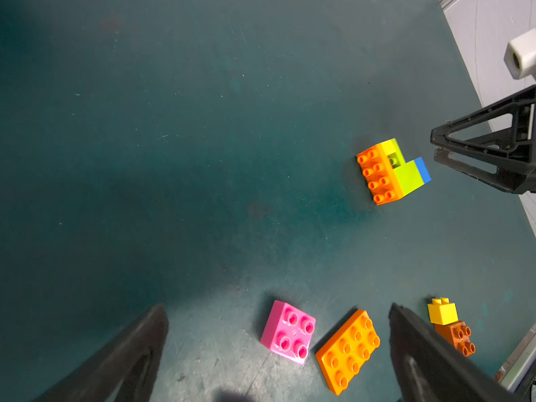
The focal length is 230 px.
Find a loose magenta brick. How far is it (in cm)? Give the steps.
Position in the image: (289, 332)
Edges: (266, 323), (310, 339)
Size in pixels = √((310 − 266)² + (339 − 323)²) = 47 px
Actual size ≈ 3.6 cm
Depth = focal length × actual size ÷ size in pixels = 230 × 3.6 ÷ 47 = 17.6 cm
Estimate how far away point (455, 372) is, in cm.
6.2
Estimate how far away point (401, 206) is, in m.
0.292
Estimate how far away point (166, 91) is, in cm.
19.2
